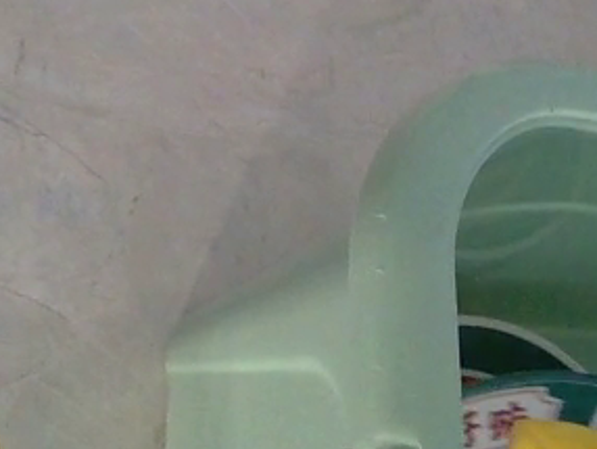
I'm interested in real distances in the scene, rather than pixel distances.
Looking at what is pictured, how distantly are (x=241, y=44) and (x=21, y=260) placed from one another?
0.131 m

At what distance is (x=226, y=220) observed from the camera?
32.9 centimetres

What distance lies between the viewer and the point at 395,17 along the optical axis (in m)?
0.391

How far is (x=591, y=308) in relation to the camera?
0.355m

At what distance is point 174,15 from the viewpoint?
337mm

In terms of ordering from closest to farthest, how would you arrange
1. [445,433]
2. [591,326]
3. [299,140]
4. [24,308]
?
[445,433] < [24,308] < [299,140] < [591,326]

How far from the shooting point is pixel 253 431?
21.5 cm

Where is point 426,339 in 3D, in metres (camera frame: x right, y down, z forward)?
(0.020, 0.018, 0.131)

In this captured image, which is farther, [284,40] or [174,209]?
[284,40]

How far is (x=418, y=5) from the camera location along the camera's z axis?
15.74 inches

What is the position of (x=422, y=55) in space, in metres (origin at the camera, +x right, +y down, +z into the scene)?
(0.060, -0.082, 0.394)

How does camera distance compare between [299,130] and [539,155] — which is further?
[299,130]

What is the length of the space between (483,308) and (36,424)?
0.178 m

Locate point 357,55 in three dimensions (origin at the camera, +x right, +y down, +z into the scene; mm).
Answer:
(27, -78, 377)

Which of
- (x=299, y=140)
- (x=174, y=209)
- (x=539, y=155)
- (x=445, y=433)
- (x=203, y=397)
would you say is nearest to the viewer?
(x=445, y=433)

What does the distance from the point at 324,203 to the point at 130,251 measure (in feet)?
0.290

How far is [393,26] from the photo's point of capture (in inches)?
15.34

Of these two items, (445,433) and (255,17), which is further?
(255,17)

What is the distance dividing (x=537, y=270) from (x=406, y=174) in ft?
0.555

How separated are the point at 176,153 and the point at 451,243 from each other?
8.06 inches

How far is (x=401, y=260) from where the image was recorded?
0.133m

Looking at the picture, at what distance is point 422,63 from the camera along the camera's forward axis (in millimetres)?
393

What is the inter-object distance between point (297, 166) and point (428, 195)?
21.4 cm
